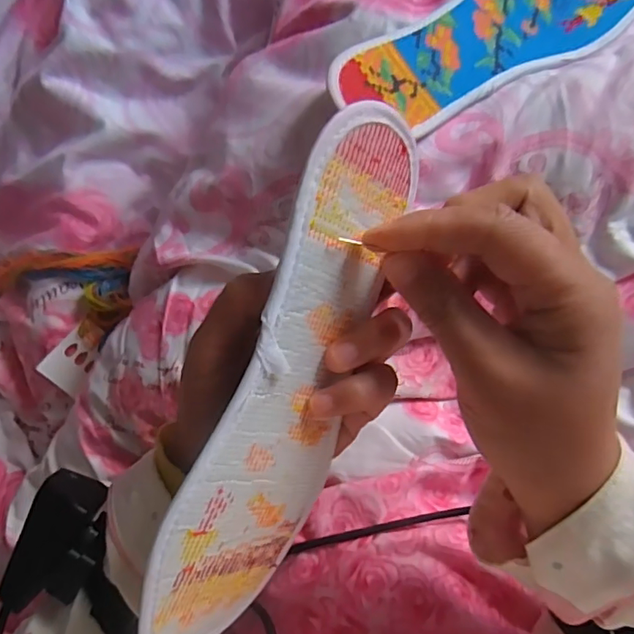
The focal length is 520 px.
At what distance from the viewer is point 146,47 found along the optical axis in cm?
48.3

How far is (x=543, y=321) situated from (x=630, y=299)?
0.19 metres

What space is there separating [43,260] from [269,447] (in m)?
0.35

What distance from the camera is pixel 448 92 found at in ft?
1.05

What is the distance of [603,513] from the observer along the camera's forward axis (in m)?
0.19

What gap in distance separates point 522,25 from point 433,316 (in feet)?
0.81

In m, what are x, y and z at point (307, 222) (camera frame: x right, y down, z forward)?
(-0.004, -0.032, 0.187)

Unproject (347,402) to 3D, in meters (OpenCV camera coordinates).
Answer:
(0.012, 0.035, 0.211)

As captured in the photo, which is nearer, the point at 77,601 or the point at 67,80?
the point at 77,601

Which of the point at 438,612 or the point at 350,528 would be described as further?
the point at 350,528

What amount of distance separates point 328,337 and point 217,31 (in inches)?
15.91

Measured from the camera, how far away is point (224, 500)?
0.659ft

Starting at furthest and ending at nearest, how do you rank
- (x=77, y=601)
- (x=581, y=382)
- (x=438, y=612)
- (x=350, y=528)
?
(x=350, y=528)
(x=438, y=612)
(x=77, y=601)
(x=581, y=382)

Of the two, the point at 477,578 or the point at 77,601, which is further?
the point at 477,578

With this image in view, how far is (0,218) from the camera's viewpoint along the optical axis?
20.71 inches

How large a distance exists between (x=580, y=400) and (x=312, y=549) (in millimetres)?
201

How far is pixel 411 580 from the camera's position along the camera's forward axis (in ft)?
0.98

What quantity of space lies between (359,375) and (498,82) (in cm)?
21.7

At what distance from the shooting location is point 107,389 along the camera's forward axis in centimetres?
34.7

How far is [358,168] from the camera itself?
7.80 inches

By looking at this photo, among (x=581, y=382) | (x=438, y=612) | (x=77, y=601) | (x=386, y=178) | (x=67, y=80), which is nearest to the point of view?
(x=581, y=382)

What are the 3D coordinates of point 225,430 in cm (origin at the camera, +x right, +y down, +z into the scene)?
(-3.4, 4.3, 19.0)

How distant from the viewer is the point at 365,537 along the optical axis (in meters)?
0.32
